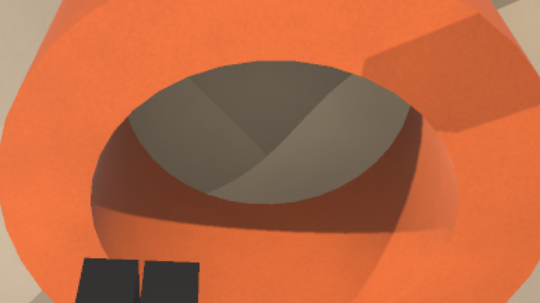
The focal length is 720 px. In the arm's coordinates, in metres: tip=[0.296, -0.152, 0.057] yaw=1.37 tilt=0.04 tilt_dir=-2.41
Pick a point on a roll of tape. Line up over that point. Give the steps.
Roll of tape: pixel (336, 249)
Spot straight below the gripper: (175, 75)
Offset right in the picture: about 0.044 m
Offset up in the picture: about -0.037 m
Picture right, in the arm's axes = (cos(yaw), sin(yaw)) = (cos(1.37), sin(1.37)) = (0.199, 0.980)
Picture up, in the arm's axes = (-sin(yaw), cos(yaw)) = (-0.980, 0.199)
Move = offset right * picture right + offset up * picture up = 0.044 * (0.199, 0.980) + (-0.037) * (-0.980, 0.199) = (0.045, 0.036) m
Goal = tip + move = (0.296, -0.152) + (0.045, 0.036) = (0.341, -0.116) m
Distance to move = sqrt(0.045^2 + 0.036^2) = 0.058 m
Already lined up (within 0.02 m)? 0.058 >= 0.02, so no
